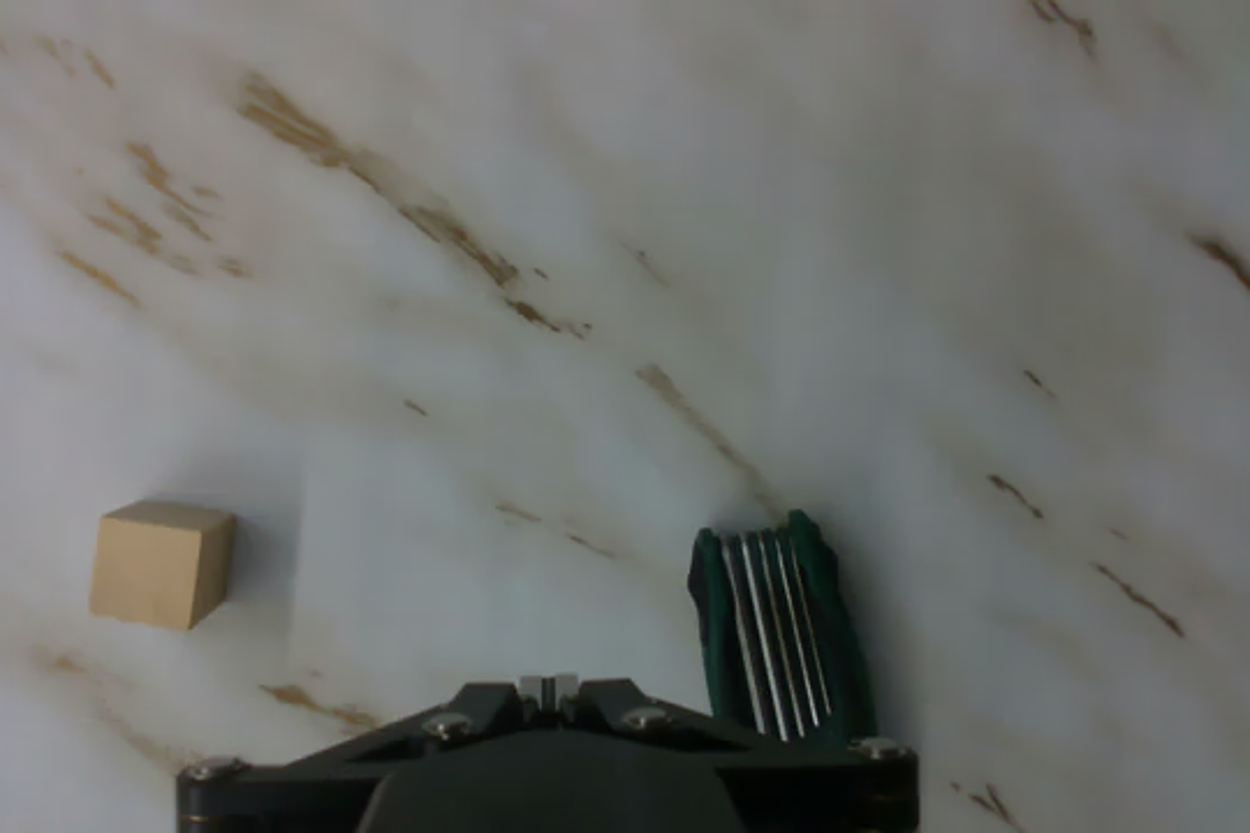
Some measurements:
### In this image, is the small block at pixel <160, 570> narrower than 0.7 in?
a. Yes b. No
b. No

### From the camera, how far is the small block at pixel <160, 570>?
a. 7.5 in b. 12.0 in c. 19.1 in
b. 12.0 in

